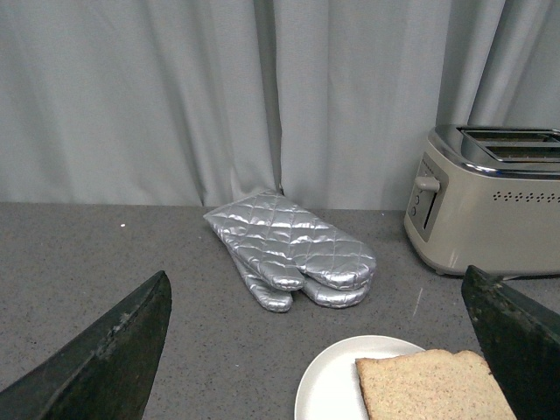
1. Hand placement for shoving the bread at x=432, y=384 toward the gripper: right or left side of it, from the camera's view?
right
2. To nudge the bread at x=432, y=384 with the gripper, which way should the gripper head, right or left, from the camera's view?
right
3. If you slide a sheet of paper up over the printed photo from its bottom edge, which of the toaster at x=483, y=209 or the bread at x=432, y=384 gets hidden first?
the bread
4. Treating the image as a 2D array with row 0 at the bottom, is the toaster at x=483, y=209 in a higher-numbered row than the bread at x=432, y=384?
yes
